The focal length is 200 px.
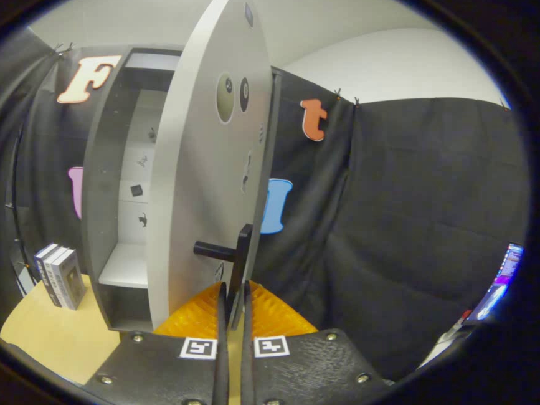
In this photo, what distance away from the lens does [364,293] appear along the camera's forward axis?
3.088 feet

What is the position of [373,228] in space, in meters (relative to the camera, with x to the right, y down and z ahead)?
(0.564, 0.154, 0.998)

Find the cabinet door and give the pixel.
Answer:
(202,177)

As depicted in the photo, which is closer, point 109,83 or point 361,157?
point 109,83

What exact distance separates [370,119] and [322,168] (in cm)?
49.2

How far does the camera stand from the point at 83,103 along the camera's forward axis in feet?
1.425

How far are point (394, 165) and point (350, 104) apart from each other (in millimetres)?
545

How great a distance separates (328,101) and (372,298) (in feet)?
4.280

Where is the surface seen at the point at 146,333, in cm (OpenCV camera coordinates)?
(-5.2, 6.9, 6.0)

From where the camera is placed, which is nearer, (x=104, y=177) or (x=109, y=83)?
(x=109, y=83)

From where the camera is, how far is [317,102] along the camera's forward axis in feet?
3.396

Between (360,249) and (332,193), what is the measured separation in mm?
407

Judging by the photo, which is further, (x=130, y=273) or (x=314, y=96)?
(x=314, y=96)

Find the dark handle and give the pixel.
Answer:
(238,260)

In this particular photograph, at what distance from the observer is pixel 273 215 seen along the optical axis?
109.1 centimetres

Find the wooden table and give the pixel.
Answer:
(52, 336)

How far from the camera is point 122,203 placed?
1.776 ft

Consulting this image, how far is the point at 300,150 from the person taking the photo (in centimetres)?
106.0

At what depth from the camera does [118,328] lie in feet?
1.116

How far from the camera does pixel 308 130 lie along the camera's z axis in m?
1.052

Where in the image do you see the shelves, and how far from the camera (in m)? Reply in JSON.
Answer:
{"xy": [127, 270], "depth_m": 0.393}
